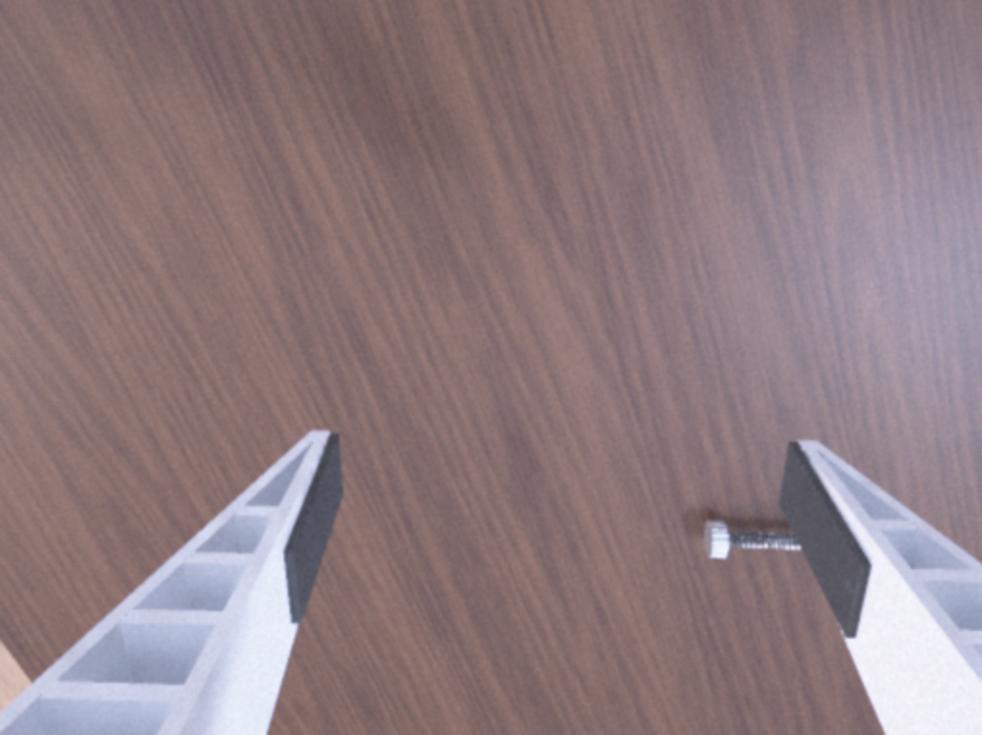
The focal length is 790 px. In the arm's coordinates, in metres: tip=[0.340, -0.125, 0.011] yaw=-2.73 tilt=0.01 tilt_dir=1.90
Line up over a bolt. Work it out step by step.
Bolt: pixel (722, 539)
Where the gripper would land: (542, 276)
Gap right in the image ≈ 0.061 m
Gap up in the image ≈ -0.087 m
Image right, in the arm's axes = (cos(yaw), sin(yaw)) = (cos(-2.73), sin(-2.73)) = (-0.916, -0.400)
Image up, in the arm's axes = (-sin(yaw), cos(yaw)) = (0.400, -0.916)
Move = gap right × image right + gap up × image up = 0.061 × (-0.916, -0.400) + (-0.087) × (0.400, -0.916) = (-0.091, 0.055) m
Target = tip + move = (0.340, -0.125) + (-0.091, 0.055) = (0.249, -0.070) m
Length of the move = √((-0.091)² + 0.055²) = 0.106 m
Lined up before the move (within 0.02 m)? 0.106 ≥ 0.02, so no
